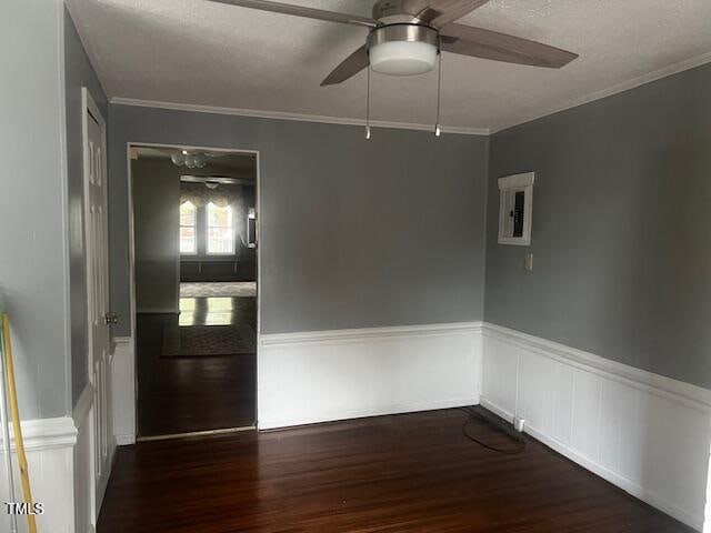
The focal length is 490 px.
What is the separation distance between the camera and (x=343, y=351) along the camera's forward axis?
12.2ft

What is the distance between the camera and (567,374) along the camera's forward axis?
10.4 feet

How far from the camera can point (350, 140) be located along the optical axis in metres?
3.65

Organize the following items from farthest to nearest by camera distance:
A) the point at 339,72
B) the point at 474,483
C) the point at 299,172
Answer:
the point at 299,172 → the point at 474,483 → the point at 339,72

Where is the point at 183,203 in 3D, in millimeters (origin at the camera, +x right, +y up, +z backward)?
(-3832, 1401, -11039)

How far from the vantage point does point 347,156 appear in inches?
144

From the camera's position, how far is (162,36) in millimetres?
2119

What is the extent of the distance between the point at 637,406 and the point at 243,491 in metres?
2.20

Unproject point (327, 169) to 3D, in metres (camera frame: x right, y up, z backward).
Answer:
(-0.21, 0.71, -3.60)

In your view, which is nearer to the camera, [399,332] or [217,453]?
[217,453]

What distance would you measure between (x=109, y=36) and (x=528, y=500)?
3075 millimetres

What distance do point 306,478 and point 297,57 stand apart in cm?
230

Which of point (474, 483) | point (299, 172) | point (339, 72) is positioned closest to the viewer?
point (339, 72)

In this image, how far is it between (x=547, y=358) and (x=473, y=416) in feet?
2.77

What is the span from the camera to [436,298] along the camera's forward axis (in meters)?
3.96

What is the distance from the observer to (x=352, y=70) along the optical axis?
6.32ft

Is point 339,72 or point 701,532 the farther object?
point 701,532

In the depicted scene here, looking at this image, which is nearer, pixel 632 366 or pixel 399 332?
pixel 632 366

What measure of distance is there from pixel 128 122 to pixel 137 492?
223 cm

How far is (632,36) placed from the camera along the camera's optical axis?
2.08 meters

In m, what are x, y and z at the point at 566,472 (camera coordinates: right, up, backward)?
(1.28, -1.25, -3.00)

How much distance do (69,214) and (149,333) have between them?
511cm

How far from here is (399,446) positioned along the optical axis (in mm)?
3320
